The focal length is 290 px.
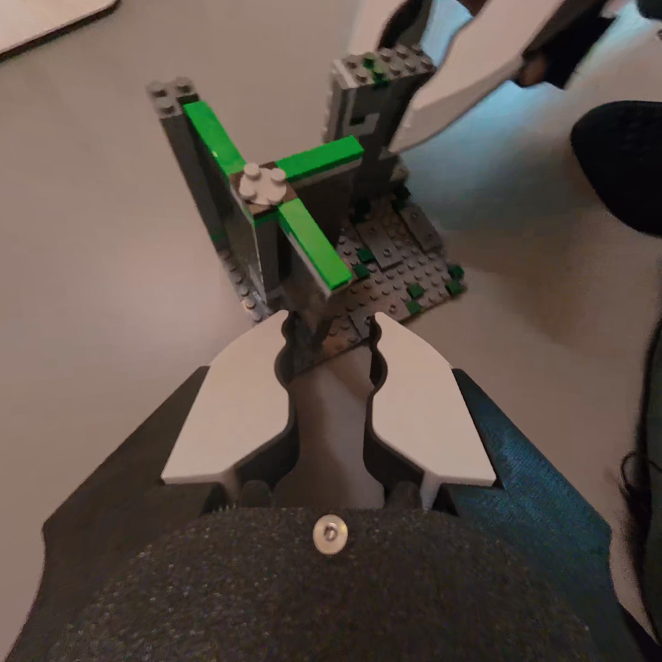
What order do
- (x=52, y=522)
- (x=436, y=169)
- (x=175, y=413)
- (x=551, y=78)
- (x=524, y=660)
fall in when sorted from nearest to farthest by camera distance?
(x=524, y=660) < (x=175, y=413) < (x=52, y=522) < (x=551, y=78) < (x=436, y=169)

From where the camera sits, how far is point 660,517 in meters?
0.140

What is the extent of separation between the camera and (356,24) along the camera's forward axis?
0.406ft

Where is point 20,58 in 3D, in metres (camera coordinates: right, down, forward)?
(-0.194, -0.170, 0.186)

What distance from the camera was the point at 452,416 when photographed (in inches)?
2.97

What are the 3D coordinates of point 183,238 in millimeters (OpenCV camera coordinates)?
(-83, -52, 165)

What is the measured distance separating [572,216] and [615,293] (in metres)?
0.065

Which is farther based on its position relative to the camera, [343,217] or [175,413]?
[343,217]

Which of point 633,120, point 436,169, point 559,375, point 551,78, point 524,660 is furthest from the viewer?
point 633,120

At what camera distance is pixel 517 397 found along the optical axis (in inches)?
6.47

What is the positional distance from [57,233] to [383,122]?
175 mm

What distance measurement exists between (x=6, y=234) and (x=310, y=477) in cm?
19.6

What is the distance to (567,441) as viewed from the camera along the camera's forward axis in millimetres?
160

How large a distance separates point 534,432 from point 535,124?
0.257 metres

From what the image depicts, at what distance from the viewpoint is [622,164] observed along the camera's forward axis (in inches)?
8.65

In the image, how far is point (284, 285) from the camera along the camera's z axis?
126 millimetres

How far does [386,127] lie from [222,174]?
8.8cm

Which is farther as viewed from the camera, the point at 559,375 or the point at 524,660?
the point at 559,375

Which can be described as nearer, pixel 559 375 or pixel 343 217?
pixel 343 217

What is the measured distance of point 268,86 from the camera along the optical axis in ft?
0.698

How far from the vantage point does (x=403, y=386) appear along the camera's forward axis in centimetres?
8.5

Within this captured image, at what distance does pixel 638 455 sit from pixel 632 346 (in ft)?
0.230

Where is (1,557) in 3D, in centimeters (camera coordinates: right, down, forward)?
(-12.5, 8.6, 11.0)
